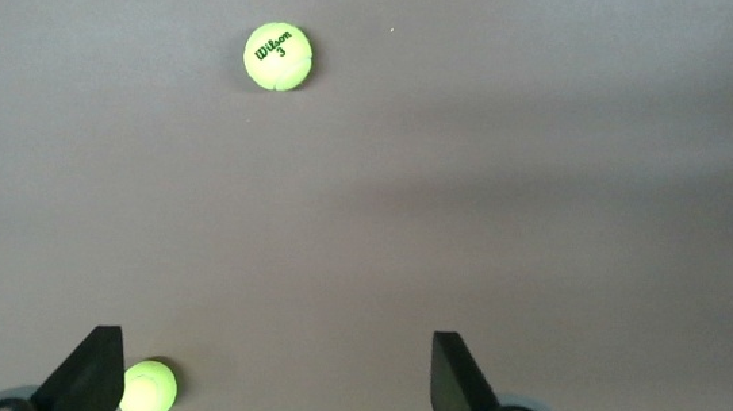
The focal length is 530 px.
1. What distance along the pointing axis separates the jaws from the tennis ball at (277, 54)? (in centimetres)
About 35.6cm along the axis.
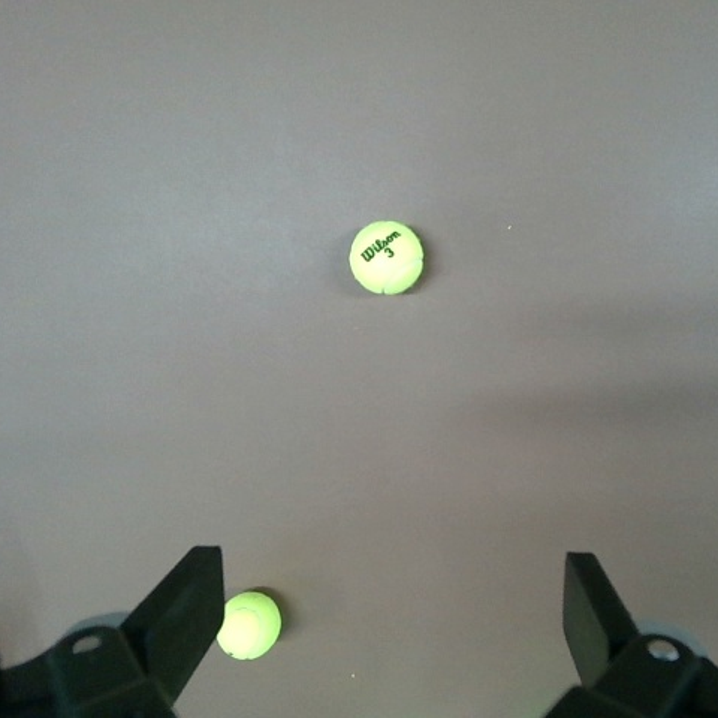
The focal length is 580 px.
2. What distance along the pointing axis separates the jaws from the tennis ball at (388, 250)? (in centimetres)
About 36.9cm along the axis.
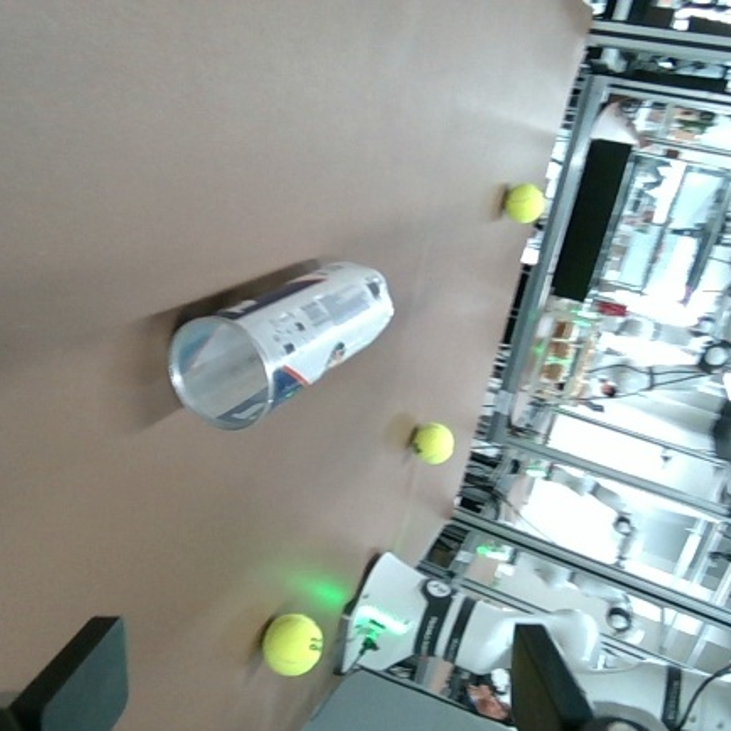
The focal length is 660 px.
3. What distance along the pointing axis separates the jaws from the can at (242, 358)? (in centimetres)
About 27.7cm along the axis.
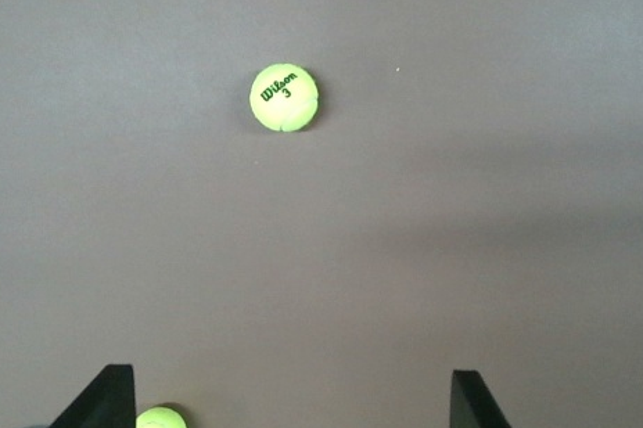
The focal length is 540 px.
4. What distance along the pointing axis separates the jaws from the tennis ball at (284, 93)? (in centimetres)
About 36.9cm along the axis.
